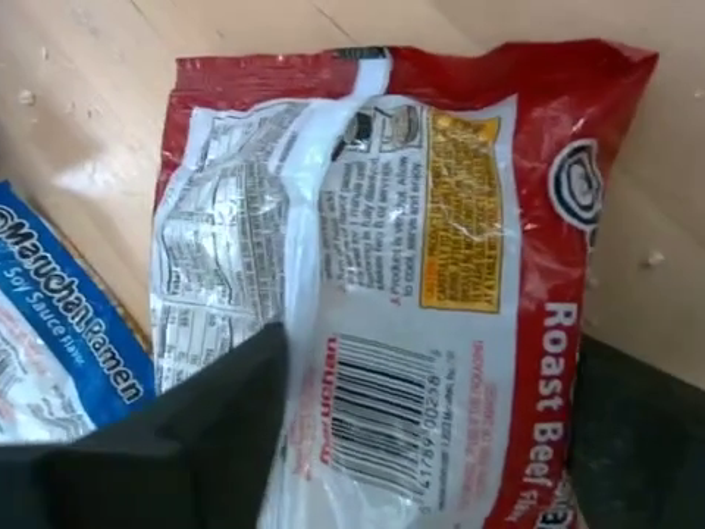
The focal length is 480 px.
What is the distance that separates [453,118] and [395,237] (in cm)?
2.7

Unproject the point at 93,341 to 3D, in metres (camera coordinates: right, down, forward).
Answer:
(-0.104, 0.031, 0.193)

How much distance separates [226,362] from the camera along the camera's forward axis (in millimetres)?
82

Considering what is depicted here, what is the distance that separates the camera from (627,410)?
0.07 metres

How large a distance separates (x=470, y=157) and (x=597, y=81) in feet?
0.09

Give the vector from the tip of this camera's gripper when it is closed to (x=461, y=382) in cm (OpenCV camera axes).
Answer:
(0.8, 0.4, -1.9)

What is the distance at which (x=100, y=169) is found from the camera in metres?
0.19

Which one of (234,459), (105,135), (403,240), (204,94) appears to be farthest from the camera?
(105,135)

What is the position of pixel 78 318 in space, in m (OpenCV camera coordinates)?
(-0.113, 0.022, 0.197)

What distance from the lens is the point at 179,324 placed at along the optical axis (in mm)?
123

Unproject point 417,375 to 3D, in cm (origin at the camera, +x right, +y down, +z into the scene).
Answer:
(1.3, 2.2, 9.2)

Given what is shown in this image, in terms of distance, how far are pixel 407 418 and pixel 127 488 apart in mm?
59

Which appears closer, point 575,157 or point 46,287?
point 575,157

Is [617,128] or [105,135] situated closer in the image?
[617,128]

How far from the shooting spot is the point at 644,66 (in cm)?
9.0

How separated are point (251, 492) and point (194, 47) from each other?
5.29 inches

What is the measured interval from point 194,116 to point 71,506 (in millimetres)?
115

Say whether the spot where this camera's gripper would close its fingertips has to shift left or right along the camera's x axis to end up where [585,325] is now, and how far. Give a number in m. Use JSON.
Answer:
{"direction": "right", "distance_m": 0.043}

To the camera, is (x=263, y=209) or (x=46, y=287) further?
(x=46, y=287)

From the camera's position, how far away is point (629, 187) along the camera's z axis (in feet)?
0.33

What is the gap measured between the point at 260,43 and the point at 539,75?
85mm

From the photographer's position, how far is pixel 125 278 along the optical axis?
0.20 metres

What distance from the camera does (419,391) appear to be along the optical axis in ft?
0.30

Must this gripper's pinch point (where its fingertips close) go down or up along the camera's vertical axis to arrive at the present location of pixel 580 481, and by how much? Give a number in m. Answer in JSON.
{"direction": "down", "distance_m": 0.021}

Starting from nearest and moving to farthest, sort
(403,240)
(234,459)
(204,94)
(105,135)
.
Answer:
(234,459) → (403,240) → (204,94) → (105,135)

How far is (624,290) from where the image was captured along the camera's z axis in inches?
4.16

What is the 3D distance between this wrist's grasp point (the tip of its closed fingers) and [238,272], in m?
0.04
